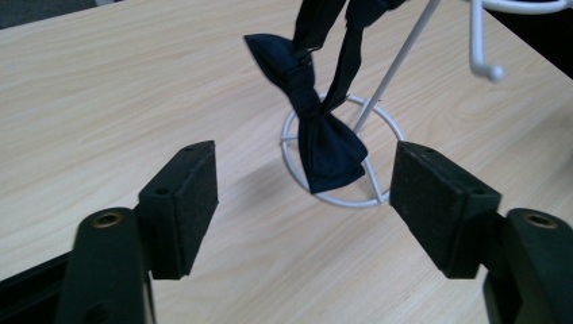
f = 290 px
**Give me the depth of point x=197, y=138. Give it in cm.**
About 29.6 cm

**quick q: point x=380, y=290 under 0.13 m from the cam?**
No

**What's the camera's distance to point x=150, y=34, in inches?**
About 13.8 in

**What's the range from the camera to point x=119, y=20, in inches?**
About 13.9 in

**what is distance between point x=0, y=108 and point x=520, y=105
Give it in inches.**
About 23.4 in

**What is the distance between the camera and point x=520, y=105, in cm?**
About 38.5 cm

